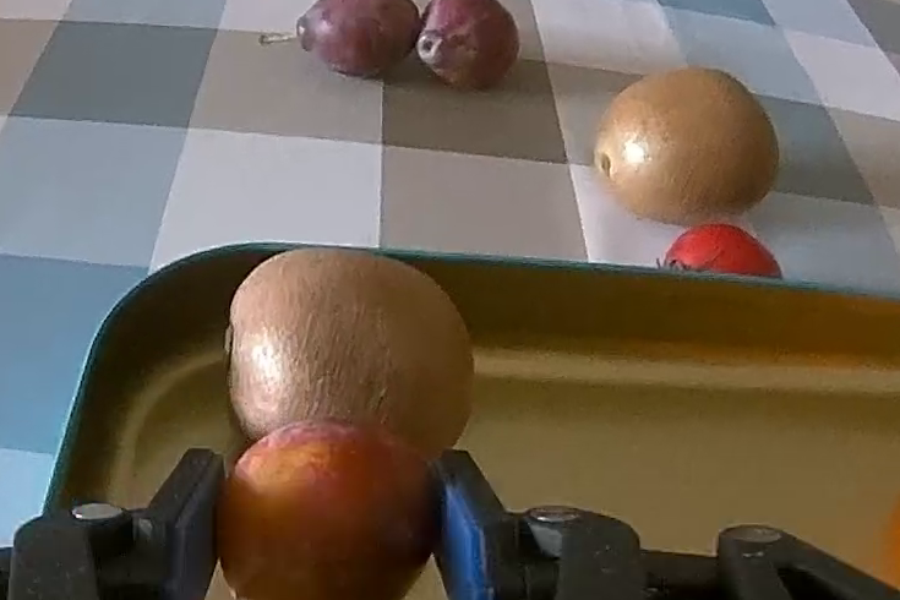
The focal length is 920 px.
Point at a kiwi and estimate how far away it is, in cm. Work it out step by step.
Position in the image: (337, 336)
Edge pixels: (228, 337), (473, 361)
Apparent size = √((473 - 228)² + (361 - 337)²) = 246 px
Physical size ≈ 5.4 cm
Depth = focal length · physical size / apparent size = 920 · 5.4 / 246 = 20.2 cm
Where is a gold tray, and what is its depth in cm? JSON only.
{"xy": [683, 408], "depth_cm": 22.8}
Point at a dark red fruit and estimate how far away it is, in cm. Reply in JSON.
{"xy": [718, 247], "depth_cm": 24.0}
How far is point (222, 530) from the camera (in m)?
0.129
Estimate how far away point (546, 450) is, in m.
0.217
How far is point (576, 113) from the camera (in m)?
0.325
